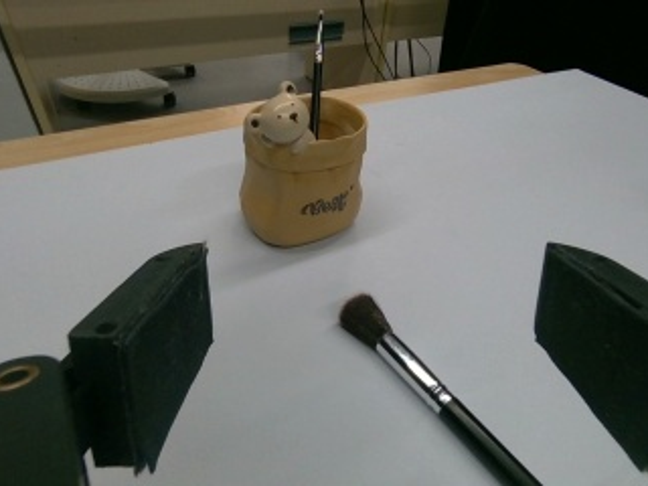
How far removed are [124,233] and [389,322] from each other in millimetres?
188

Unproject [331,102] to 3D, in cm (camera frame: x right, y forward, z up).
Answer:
(0.5, 30.2, 9.7)

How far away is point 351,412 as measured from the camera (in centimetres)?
21.1

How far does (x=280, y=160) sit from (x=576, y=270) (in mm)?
194

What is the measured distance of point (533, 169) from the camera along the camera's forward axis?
40.1cm

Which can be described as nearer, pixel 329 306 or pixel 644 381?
pixel 644 381

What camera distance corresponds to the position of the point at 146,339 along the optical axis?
0.070m

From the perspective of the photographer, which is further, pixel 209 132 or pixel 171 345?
pixel 209 132

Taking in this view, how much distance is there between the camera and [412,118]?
1.540 feet

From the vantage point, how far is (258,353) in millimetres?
233

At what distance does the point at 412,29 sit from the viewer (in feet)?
5.591

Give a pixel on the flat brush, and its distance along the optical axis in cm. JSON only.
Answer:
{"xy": [424, 381], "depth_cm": 21.5}

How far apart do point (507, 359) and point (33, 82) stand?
4.668ft

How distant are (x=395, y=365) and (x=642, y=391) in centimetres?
16.0

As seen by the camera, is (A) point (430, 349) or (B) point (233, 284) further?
(B) point (233, 284)

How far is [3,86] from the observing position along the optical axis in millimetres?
1157

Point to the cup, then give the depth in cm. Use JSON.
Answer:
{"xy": [304, 183], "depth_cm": 26.6}

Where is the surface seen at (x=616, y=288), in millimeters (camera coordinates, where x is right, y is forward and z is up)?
(52, 77, -8)

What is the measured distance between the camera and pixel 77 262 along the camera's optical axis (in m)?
0.279
